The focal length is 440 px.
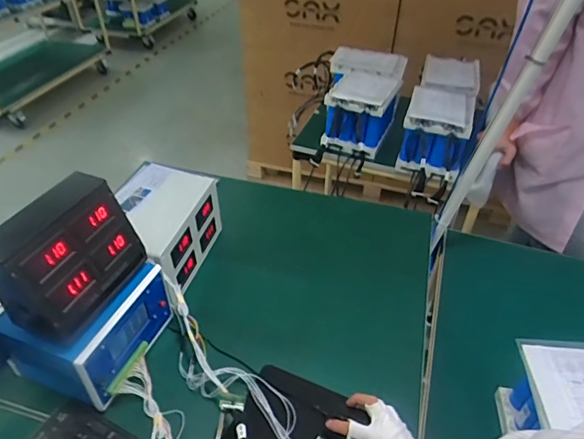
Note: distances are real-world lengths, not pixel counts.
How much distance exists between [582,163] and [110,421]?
111.6 centimetres

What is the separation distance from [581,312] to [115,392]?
2.918ft

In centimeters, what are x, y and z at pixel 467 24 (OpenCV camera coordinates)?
(59.0, -65.4, 149.9)

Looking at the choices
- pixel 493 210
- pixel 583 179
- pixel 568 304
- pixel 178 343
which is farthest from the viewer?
pixel 493 210

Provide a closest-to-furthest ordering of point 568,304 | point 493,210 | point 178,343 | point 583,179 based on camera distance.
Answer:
point 178,343 < point 568,304 < point 583,179 < point 493,210

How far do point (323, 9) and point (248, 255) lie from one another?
1100mm

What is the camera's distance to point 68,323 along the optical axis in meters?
0.603

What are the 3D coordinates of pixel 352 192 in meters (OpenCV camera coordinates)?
(0.296, -0.132, 2.179)

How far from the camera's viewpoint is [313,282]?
0.980 m

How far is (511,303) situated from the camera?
0.919 meters

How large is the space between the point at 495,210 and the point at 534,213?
0.960 metres

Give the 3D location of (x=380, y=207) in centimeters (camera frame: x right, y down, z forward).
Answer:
(21.4, -2.9, 107.4)

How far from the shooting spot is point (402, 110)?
5.074 feet

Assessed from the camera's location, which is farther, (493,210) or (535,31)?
(493,210)

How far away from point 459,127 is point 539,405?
2.314 feet

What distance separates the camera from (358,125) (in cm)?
126.4

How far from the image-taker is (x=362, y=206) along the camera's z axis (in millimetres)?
1069

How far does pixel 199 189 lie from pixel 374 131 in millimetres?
528

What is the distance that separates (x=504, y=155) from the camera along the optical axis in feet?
3.672

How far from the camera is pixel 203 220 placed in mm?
914

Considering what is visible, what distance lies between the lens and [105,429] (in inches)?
26.19

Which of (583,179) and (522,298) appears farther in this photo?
(583,179)

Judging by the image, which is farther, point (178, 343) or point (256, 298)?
point (256, 298)
